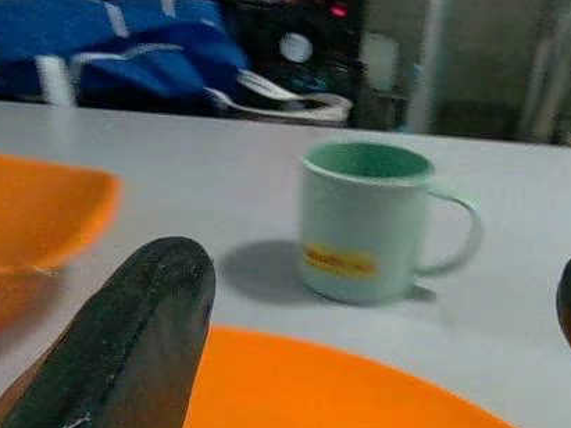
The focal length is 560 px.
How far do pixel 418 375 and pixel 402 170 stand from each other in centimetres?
13.7

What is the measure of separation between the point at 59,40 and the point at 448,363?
2.094ft

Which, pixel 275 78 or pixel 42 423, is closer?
pixel 42 423

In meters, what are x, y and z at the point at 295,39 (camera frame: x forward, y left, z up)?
(0.991, -0.019, 0.302)

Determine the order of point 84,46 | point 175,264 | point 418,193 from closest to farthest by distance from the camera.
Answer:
point 175,264, point 418,193, point 84,46

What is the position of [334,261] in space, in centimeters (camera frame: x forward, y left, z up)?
(32.4, -2.9, -2.8)

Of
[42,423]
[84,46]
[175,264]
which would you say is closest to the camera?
[42,423]

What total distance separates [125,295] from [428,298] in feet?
0.942

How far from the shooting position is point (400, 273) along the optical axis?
326 mm

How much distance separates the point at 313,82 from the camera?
93.6 cm

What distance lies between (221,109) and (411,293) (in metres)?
0.510

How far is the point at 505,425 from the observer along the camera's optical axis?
0.726 feet

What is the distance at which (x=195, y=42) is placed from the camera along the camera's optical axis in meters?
0.783

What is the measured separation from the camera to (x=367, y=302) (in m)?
0.328

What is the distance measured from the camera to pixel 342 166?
14.36 inches

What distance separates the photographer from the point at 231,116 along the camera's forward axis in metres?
0.788

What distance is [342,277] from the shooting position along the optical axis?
1.067 feet

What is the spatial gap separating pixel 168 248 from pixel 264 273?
271mm

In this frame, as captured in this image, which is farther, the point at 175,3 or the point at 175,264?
the point at 175,3

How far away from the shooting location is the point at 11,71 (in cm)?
73.1

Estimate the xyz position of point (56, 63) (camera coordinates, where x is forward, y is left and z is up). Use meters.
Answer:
(0.721, 0.275, 0.182)

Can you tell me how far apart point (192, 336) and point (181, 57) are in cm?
73.6

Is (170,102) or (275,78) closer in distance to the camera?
(170,102)
